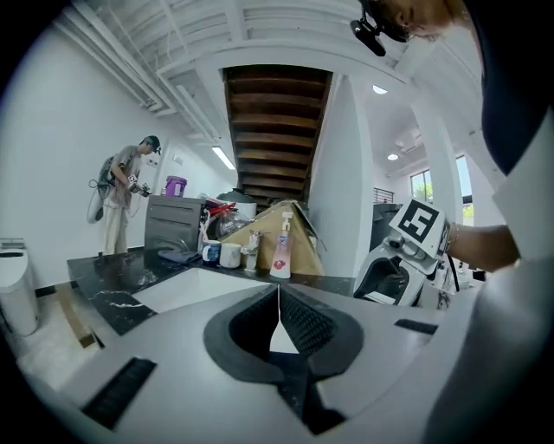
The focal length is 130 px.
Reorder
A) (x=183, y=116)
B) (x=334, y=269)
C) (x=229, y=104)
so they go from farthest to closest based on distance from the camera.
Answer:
(x=183, y=116) → (x=229, y=104) → (x=334, y=269)

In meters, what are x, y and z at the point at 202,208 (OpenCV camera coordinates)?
(-0.449, -0.078, 0.714)

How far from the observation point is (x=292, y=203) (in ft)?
1.72

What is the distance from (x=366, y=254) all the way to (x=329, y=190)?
904 millimetres

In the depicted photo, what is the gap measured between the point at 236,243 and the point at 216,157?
3474mm

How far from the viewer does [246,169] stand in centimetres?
211.8

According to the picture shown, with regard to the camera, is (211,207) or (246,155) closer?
(211,207)

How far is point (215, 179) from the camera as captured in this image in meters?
3.45

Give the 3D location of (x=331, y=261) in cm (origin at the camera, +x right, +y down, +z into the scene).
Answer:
(50.6, 37.6, 115.5)

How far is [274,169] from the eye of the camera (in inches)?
82.97

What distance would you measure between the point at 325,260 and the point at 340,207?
22.20 inches

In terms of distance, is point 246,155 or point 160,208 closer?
point 160,208

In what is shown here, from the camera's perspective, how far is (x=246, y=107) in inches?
53.35

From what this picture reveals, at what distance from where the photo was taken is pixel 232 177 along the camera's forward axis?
13.584ft

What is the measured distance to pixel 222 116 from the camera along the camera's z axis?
163.7 centimetres

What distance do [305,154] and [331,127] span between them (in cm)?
58.7

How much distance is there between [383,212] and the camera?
2.758ft
